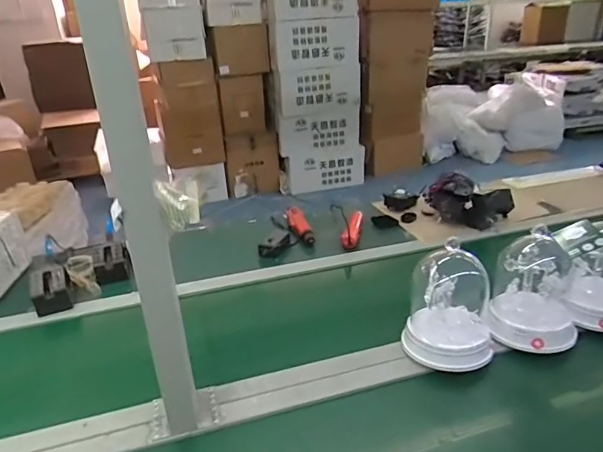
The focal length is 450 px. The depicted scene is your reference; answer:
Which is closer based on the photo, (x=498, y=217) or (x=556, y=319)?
(x=556, y=319)

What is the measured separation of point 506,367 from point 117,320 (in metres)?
0.778

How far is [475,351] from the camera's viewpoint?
2.455 feet

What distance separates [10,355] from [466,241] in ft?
3.685

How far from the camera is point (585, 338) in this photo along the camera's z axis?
2.846 feet

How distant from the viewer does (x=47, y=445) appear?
676 millimetres

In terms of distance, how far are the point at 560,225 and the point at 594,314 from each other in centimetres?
47.8

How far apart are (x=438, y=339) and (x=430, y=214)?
0.616 meters

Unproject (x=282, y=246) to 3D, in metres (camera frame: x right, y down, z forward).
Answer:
(-0.049, 0.054, 1.178)

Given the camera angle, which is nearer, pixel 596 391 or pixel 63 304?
pixel 63 304

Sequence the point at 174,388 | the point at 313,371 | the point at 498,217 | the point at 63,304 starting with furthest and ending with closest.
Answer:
the point at 498,217
the point at 63,304
the point at 313,371
the point at 174,388

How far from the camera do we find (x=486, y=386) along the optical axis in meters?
0.850

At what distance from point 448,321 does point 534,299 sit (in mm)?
172

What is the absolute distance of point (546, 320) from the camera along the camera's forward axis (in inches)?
31.66

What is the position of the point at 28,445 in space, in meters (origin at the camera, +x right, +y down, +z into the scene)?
(-0.409, 0.329, 0.678)

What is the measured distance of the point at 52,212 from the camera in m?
1.494

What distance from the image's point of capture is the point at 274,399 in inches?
28.90

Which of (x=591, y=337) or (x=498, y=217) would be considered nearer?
(x=591, y=337)

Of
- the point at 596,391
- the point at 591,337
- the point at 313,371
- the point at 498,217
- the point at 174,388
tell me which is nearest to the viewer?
the point at 174,388

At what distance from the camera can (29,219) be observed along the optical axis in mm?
1413

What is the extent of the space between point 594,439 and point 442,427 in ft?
1.948

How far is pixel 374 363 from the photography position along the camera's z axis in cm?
79.4

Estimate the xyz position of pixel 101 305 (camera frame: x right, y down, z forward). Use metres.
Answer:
(-0.426, 0.170, 0.964)
